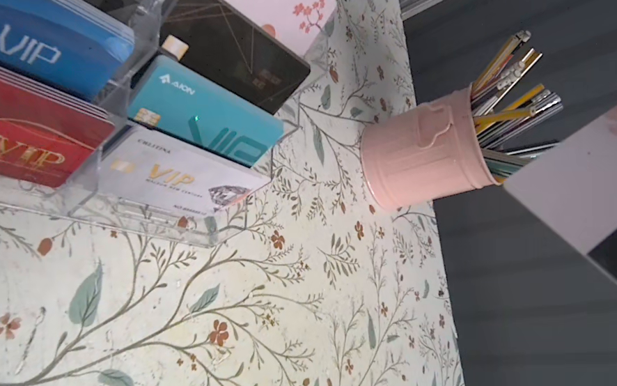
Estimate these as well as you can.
From the white card seen at <611, 198> to point <83, 341> it is twenty-three centimetres.
Point <136, 56> is at a depth of twenty centimetres.
In camera coordinates, the card rack seen at <11, 53> has a depth of seventeen centimetres.
The white card seen at <611, 198> lies at roughly eighteen centimetres from the camera.
